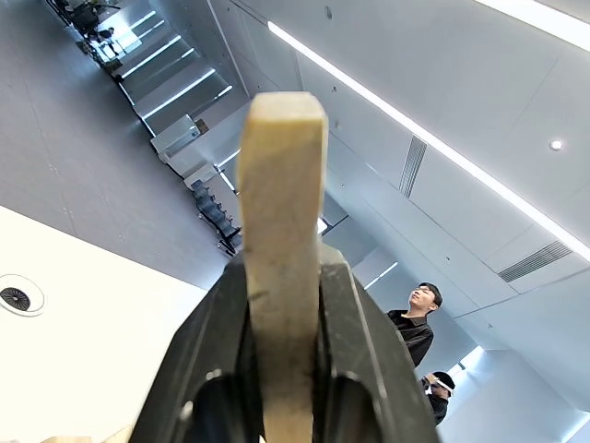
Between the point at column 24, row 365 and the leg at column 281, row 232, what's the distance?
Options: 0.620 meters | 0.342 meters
0.342 meters
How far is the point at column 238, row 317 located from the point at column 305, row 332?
0.015 meters
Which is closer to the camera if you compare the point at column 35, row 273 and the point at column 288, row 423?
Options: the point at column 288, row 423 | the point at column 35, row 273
the point at column 288, row 423
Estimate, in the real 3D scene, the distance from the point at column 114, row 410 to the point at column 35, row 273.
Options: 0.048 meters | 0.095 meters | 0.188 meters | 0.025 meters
0.188 meters
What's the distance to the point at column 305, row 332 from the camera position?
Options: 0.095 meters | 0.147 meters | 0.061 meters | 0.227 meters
0.061 meters
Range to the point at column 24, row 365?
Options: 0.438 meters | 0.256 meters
0.256 meters
